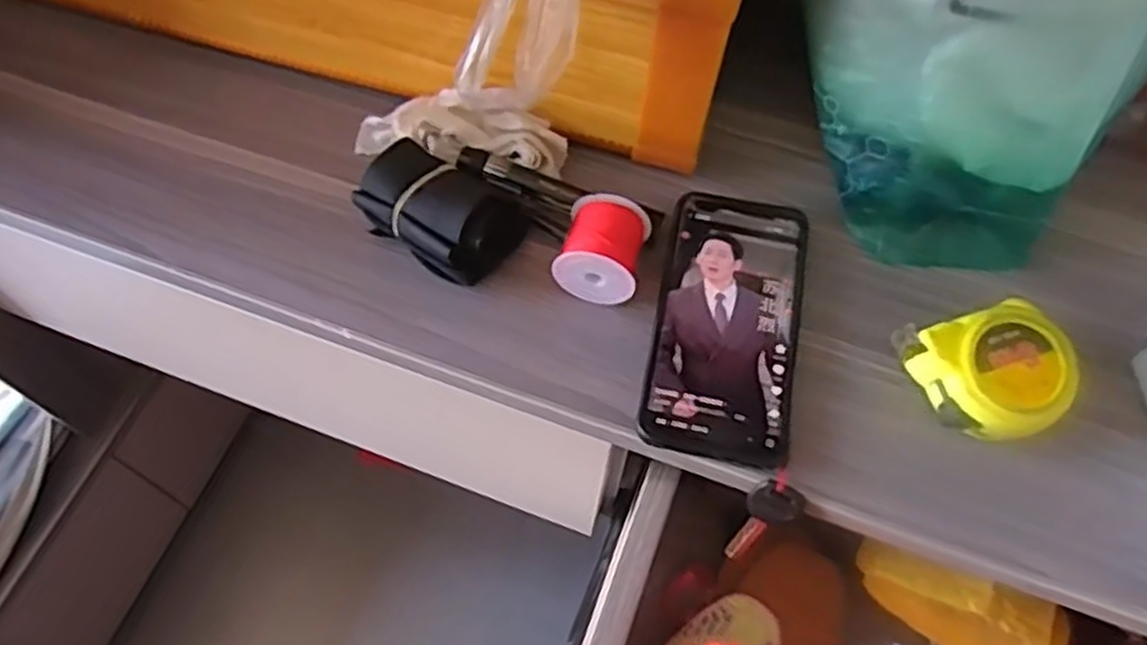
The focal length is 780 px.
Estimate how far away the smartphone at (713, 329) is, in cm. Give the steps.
Edges: (752, 202), (708, 458)
Physical size across the line of sight ≈ 15.0 cm
Size in pixels = √((752 − 708)² + (458 − 202)²) = 260 px
Distance = focal length × physical size ÷ size in pixels = 780 × 15.0 ÷ 260 = 45.0 cm
